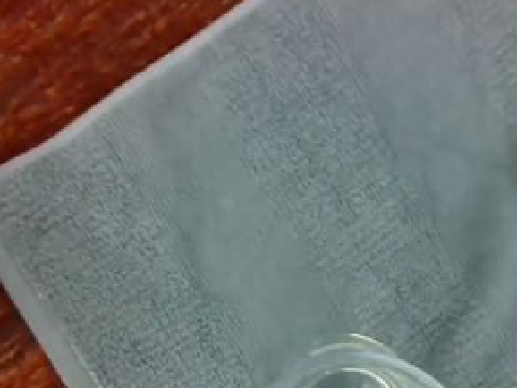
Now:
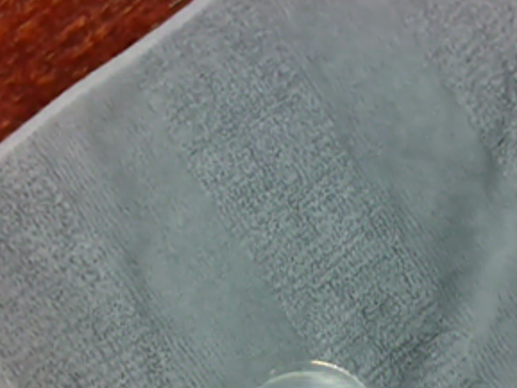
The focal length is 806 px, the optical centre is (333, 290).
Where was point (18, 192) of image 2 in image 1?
[83, 173]
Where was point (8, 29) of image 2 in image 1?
[72, 20]
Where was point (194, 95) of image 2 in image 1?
[246, 87]
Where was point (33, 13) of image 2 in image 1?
[96, 6]
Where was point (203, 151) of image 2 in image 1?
[254, 139]
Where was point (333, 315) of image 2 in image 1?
[370, 293]
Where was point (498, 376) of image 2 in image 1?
out of view
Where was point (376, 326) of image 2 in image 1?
[409, 303]
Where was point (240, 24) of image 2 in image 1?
[291, 22]
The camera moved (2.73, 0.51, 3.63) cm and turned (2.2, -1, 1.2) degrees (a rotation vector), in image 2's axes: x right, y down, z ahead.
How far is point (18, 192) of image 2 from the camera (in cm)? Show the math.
In image 1: (83, 173)
Lens distortion: small
With the camera's turn undone = (83, 173) rotated by (-2.2, 1, -1.2) degrees = (97, 210)
Parallax in x = 97 - 18 = 79 px
Pixels from centre = 97 - 333 = -236 px
Depth = (focal length * move right - pixels from centre * move ahead) / parallax = (806 * 2.73 - (-236) * 3.63) / 79 = (2200.38 - (-856.68)) / 79 = 3057.06 / 79 = 38.7 cm
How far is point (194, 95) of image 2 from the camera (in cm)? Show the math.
In image 1: (246, 87)
Lens distortion: small
With the camera's turn undone = (246, 87) rotated by (-2.2, 1, -1.2) degrees = (257, 122)
Parallax in x = 257 - 194 = 63 px
Pixels from centre = 257 - 333 = -76 px
Depth = (focal length * move right - pixels from centre * move ahead) / parallax = (806 * 2.73 - (-76) * 3.63) / 63 = (2200.38 - (-275.88)) / 63 = 2476.26 / 63 = 39.3 cm
